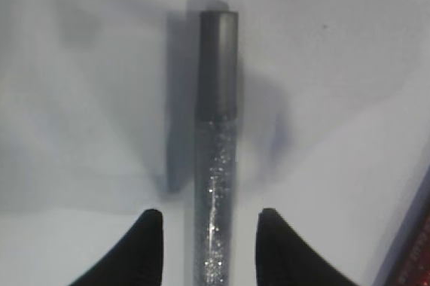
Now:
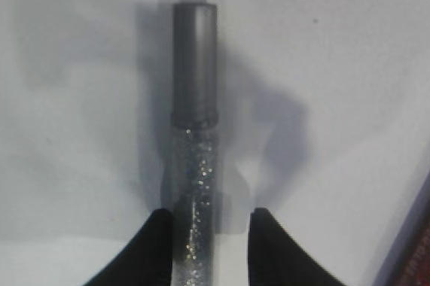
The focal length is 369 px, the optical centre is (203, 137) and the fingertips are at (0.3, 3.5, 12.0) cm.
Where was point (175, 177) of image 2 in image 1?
[197, 164]
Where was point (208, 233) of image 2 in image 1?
[227, 216]
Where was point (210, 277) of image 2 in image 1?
[228, 258]
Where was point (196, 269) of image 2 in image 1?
[215, 250]
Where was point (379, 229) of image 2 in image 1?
[384, 218]
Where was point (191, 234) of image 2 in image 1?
[211, 216]
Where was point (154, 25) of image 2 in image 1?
[183, 31]
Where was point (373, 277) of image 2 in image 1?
[379, 263]
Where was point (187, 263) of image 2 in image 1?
[206, 243]
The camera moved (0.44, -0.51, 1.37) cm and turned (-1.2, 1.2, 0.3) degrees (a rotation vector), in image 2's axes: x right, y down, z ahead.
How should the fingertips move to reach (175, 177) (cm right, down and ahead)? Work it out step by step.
In image 1: (197, 164)
Lens distortion: small
Without the rotation = (197, 164) rotated by (1.2, -1.2, -0.3) degrees = (189, 156)
Parallax in y = 156 - 177 = -21 px
Pixels from centre = 156 - 137 = 19 px
Depth = (focal length · move down - pixels from centre · move ahead) / parallax = (369 · (-0.51) - 19 · 1.37) / (-21) = (-188.19 - 26.03) / (-21) = -214.22 / (-21) = 10.2 cm
Right of the camera = (x - centre x) · depth / focal length = (175 - 203) · 10.2 / 369 = -0.8 cm
Down from the camera = (y - centre y) · depth / focal length = (177 - 137) · 10.2 / 369 = 1.1 cm
Offset = (right, down, depth) - fingertips = (-0.8, 1.1, 10.2) - (0.3, 3.5, 12.0) = (-1.1, -2.4, -1.8) cm
Between the fingers? no
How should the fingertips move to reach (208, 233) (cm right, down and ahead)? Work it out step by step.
In image 1: (227, 216)
Lens distortion: small
Without the rotation = (227, 216) rotated by (1.2, -1.2, -0.3) degrees = (220, 208)
Parallax in y = 208 - 233 = -25 px
Pixels from centre = 208 - 137 = 71 px
Depth = (focal length · move down - pixels from centre · move ahead) / parallax = (369 · (-0.51) - 71 · 1.37) / (-25) = (-188.19 - 97.27) / (-25) = -285.46 / (-25) = 11.4 cm
Right of the camera = (x - centre x) · depth / focal length = (208 - 203) · 11.4 / 369 = 0.2 cm
Down from the camera = (y - centre y) · depth / focal length = (233 - 137) · 11.4 / 369 = 3.0 cm
Offset = (right, down, depth) - fingertips = (0.2, 3.0, 11.4) - (0.3, 3.5, 12.0) = (-0.1, -0.5, -0.6) cm
Between the fingers? yes
